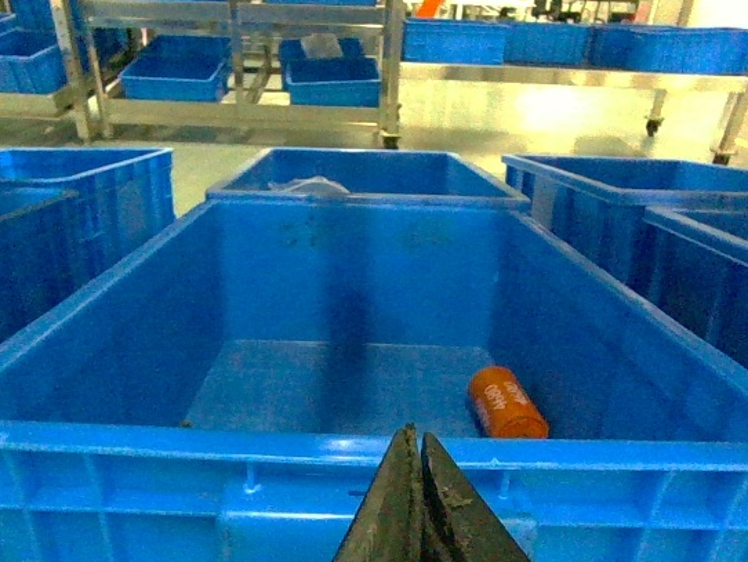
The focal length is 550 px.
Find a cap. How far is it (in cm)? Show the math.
Position in the image: (504, 403)
Endpoints: (480, 427), (526, 394)
Span in pixels = √((526 - 480)² + (427 - 394)²) = 57 px
Real span ≈ 4.5 cm
Depth = focal length × real span / span in pixels = 550 × 4.5 / 57 = 43.4 cm
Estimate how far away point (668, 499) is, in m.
0.187
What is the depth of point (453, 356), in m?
0.600
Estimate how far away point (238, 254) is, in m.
0.580
